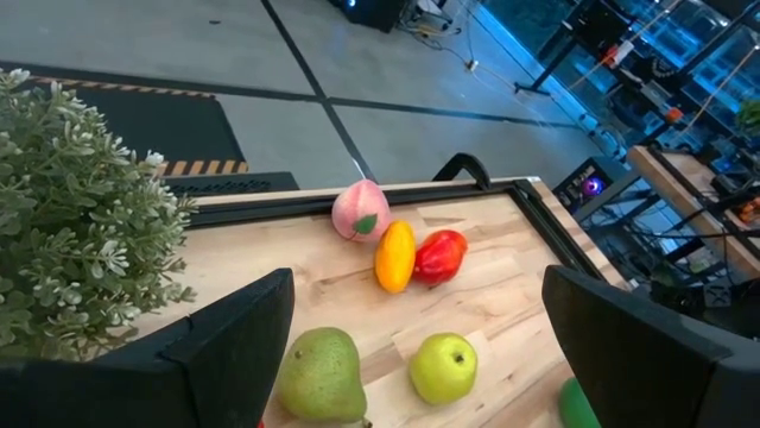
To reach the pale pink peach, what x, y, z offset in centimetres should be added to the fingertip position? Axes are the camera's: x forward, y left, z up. (38.6, 4.0, 3.9)
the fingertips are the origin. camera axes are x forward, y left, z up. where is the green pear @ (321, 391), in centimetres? (21.7, 6.3, -12.9)
